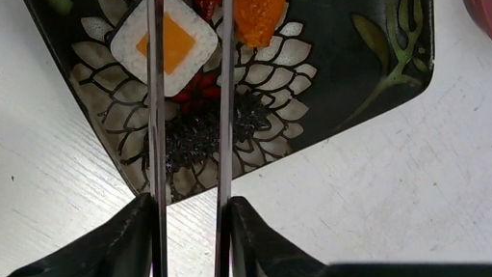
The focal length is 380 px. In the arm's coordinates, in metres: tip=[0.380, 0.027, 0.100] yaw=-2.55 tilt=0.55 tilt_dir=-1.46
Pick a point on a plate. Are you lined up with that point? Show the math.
Plate: at (338, 41)
Spot straight below the gripper: (167, 153)
Error right in the picture ≈ 0.104 m
Error up in the picture ≈ 0.052 m
Picture right, in the arm's axes = (cos(yaw), sin(yaw)) = (cos(-2.55), sin(-2.55)) = (-0.830, -0.558)
Picture up, in the arm's axes = (-sin(yaw), cos(yaw)) = (0.558, -0.830)
Move = error right × picture right + error up × picture up = 0.104 × (-0.830, -0.558) + 0.052 × (0.558, -0.830) = (-0.057, -0.101) m
New position = tip + move = (0.380, 0.027) + (-0.057, -0.101) = (0.323, -0.074) m
Length of the move = √((-0.057)² + (-0.101)²) = 0.116 m
Lined up (within 0.02 m)? 0.116 ≥ 0.02, so no
